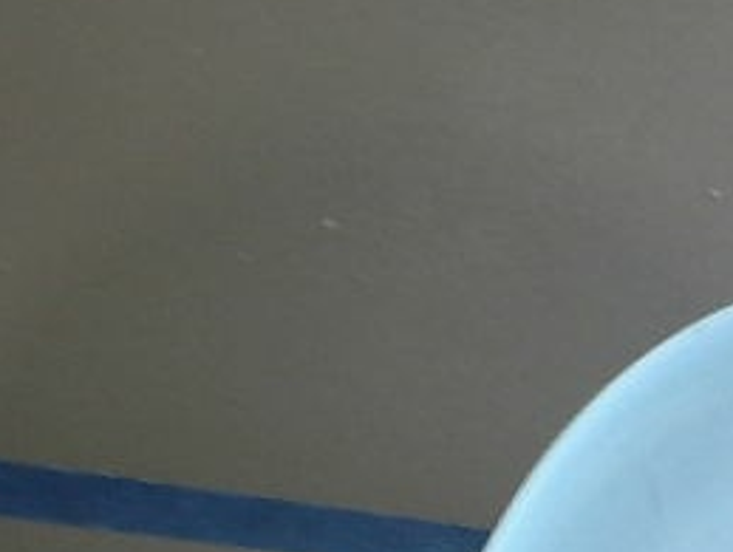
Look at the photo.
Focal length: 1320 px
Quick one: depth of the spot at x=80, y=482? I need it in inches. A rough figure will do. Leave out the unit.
9

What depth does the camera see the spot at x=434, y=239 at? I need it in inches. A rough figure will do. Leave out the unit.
11

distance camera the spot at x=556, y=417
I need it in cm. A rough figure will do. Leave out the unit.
28

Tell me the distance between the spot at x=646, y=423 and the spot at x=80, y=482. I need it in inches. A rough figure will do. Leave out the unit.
4

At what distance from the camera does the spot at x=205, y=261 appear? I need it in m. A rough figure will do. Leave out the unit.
0.26

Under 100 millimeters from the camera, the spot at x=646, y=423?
nope

